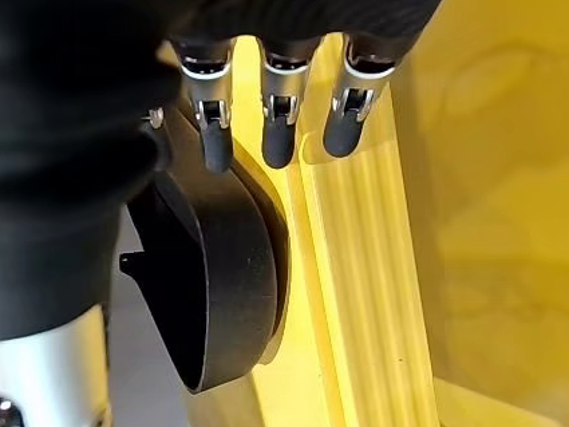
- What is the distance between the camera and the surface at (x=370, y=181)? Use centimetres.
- It's 15.3 cm away.
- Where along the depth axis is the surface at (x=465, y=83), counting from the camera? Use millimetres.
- 478 mm.
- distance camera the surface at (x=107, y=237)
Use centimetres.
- Estimated at 6.2 cm.
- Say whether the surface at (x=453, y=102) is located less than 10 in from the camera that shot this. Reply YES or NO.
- NO
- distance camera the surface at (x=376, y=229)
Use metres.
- It's about 0.154 m away.
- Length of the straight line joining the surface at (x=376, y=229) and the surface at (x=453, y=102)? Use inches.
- Roughly 15.7 in.
